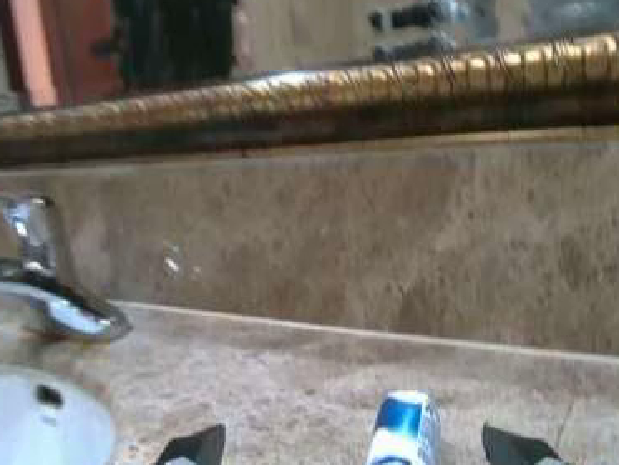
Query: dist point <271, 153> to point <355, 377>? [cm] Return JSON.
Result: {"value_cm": 18.3}
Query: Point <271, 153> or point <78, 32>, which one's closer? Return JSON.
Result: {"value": "point <271, 153>"}
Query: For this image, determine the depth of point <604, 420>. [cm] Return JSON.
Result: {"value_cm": 33.4}
